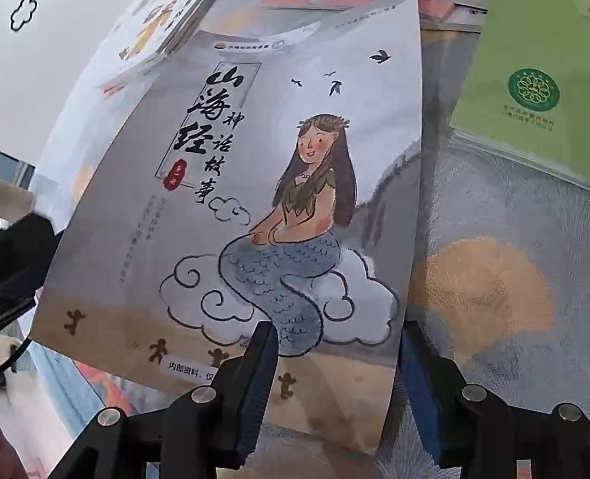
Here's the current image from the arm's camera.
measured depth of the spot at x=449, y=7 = 0.13 metres
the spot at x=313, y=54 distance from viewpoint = 0.17 metres
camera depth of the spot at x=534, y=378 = 0.08 metres
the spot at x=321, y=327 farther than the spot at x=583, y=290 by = 0.05 metres
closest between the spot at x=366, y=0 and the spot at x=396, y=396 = The spot at x=396, y=396
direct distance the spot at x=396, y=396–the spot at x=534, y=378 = 0.05 metres
